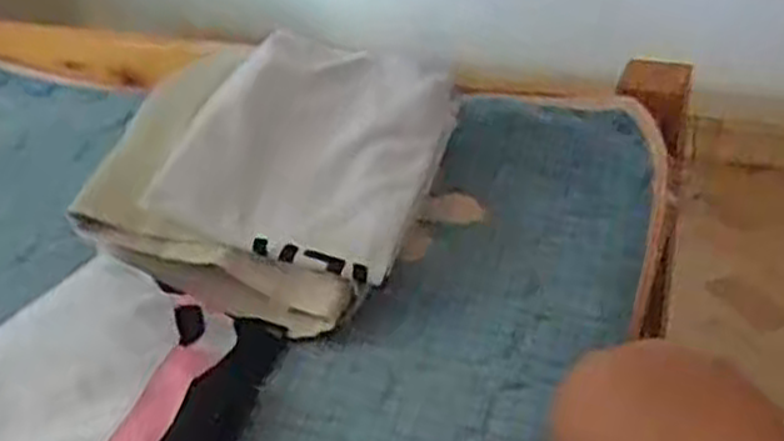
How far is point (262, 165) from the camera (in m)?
0.706
